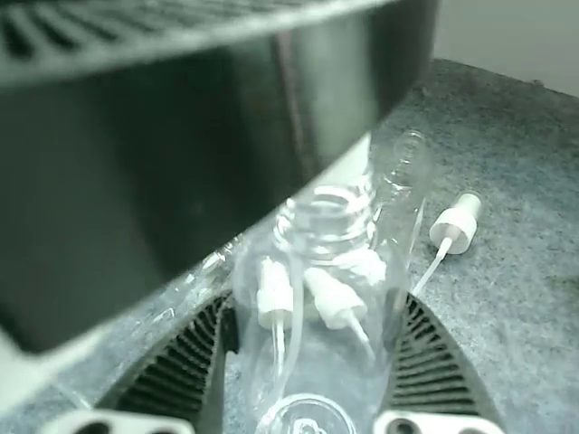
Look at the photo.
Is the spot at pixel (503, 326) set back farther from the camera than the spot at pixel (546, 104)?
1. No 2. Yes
1
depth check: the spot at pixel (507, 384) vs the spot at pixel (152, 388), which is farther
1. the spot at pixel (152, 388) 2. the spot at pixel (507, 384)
2
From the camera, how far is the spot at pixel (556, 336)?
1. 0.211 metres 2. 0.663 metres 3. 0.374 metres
1
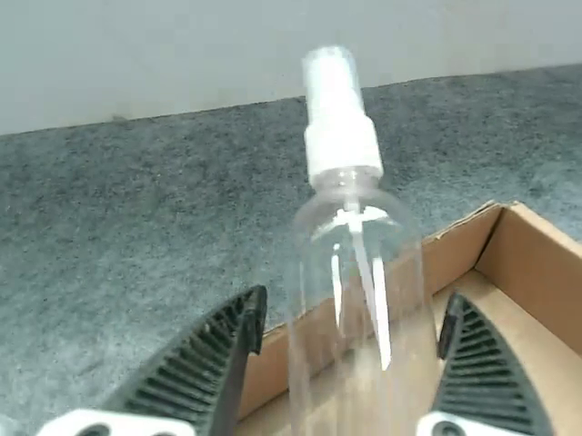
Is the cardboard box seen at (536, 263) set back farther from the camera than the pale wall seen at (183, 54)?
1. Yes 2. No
2
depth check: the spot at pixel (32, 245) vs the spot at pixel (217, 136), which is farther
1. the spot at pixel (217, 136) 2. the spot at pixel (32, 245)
1
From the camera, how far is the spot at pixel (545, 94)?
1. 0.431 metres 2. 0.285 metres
2
